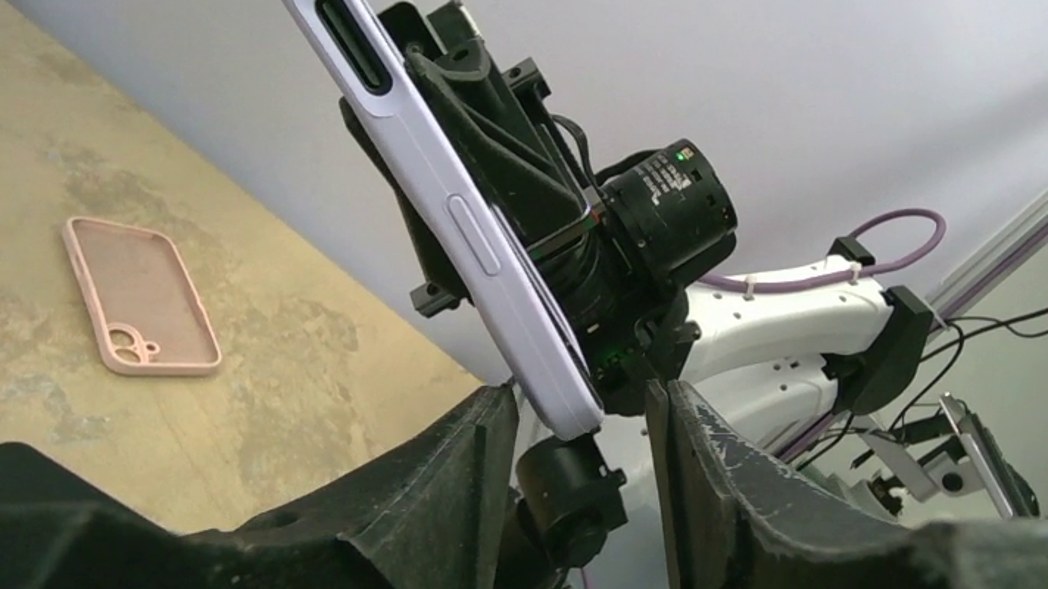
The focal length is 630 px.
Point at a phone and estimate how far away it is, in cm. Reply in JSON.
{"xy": [524, 320], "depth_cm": 13.0}
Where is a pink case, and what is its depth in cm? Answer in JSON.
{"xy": [143, 302], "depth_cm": 47.3}
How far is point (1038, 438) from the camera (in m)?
2.523
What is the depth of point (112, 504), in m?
0.348
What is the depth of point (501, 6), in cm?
65.0
